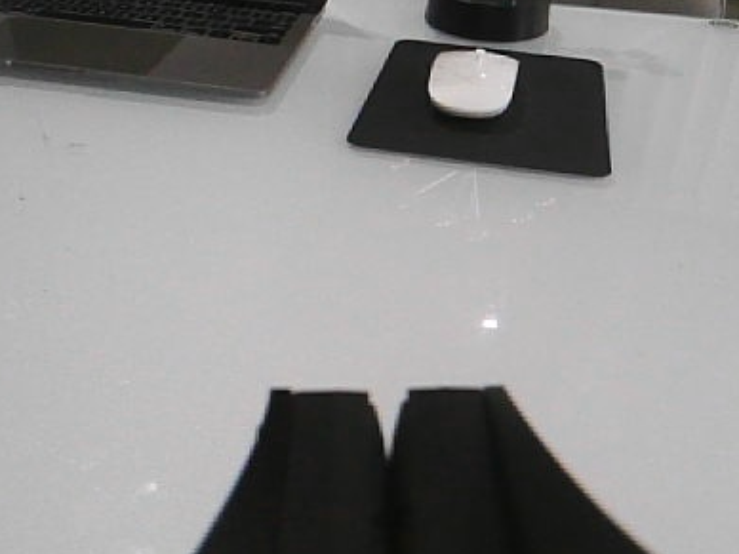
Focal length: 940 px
What is the distance between the camera and the point at [96, 195]?
It's about 507 millimeters away.
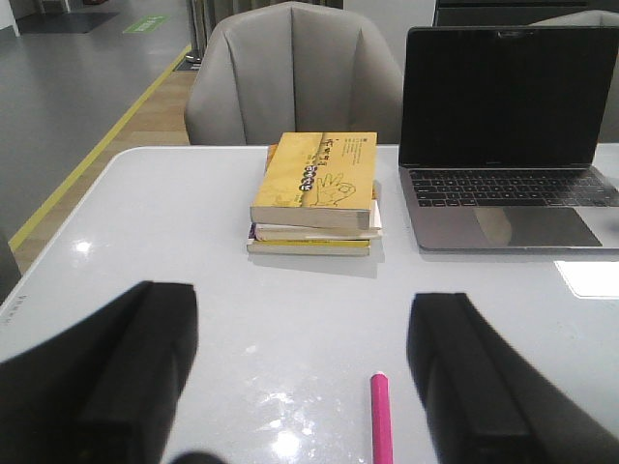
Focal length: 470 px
What is the distance between the camera and the point at [136, 234]?
It's about 633 millimeters away.
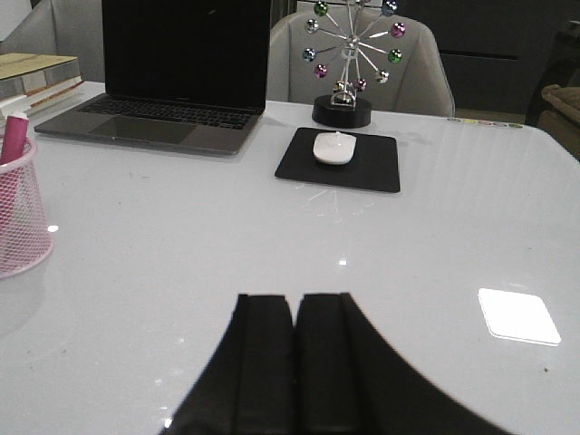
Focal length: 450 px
What is the distance between the camera and the point at [14, 419]?
It's about 269 millimeters away.
